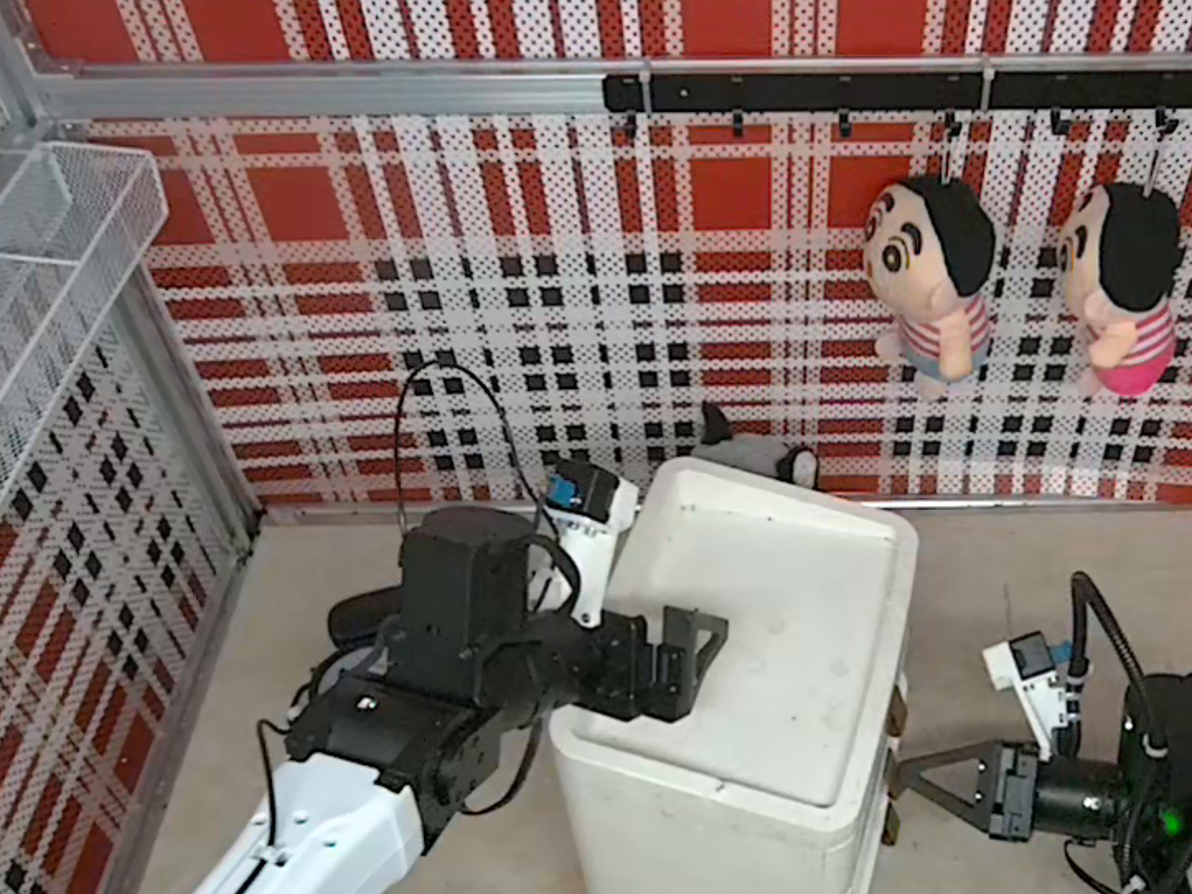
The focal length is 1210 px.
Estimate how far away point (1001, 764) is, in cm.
86.1
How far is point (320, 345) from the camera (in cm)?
112.9
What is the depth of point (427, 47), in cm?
90.7
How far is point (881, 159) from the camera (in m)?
0.99
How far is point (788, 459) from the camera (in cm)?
97.6
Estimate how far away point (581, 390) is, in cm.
118.3
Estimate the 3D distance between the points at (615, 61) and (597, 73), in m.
0.02
